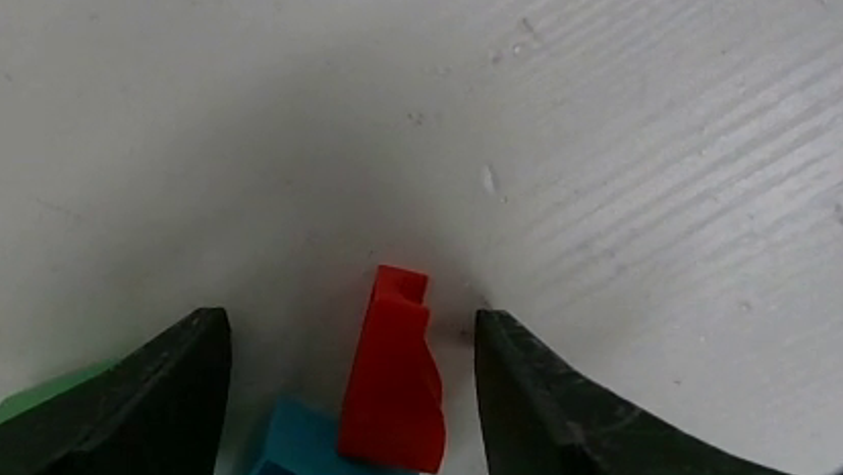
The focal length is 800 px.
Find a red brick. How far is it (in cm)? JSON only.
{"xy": [391, 388], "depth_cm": 13.8}
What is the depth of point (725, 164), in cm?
13.8
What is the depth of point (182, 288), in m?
0.150
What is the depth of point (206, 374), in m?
0.131
